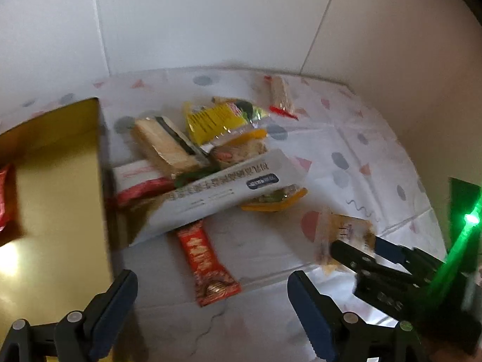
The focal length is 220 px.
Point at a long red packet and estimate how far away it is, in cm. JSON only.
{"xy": [214, 285], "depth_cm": 16.0}
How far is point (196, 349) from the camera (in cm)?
15.5
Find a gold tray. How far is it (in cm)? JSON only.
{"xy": [48, 272], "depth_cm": 16.2}
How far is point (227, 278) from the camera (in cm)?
16.4
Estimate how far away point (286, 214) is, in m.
0.218
